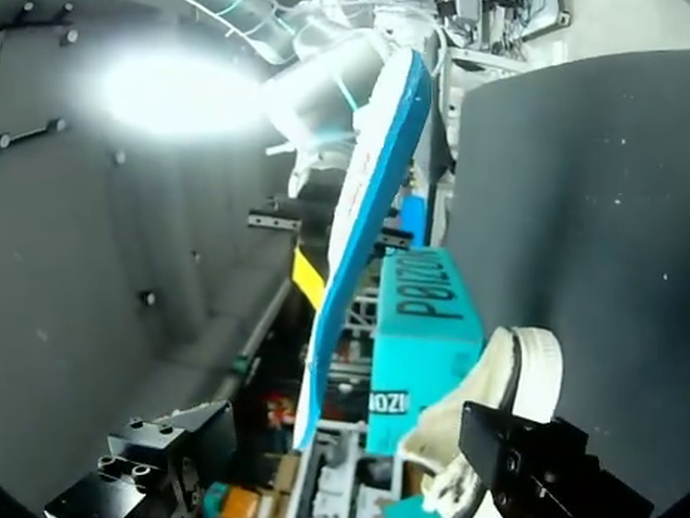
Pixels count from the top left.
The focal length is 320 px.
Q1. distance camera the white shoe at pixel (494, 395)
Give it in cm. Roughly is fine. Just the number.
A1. 23

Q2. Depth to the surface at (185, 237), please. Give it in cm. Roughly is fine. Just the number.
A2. 320

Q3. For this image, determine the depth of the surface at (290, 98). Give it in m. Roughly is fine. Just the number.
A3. 0.32

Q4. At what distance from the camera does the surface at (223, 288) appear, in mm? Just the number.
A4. 4196

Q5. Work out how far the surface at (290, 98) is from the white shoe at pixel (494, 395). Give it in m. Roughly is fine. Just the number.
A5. 0.36

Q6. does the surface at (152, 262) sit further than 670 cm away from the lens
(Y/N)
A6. N

